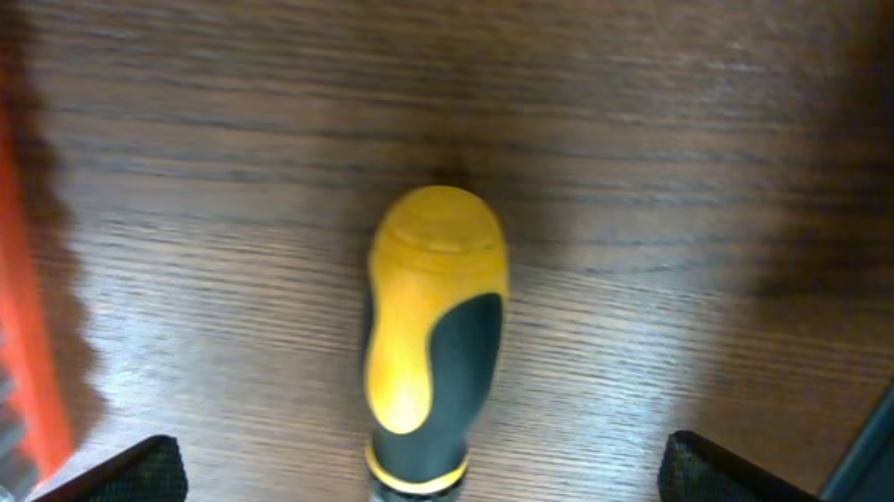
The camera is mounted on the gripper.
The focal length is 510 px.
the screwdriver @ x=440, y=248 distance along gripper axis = 0.01 m
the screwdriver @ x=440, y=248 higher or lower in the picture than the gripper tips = higher
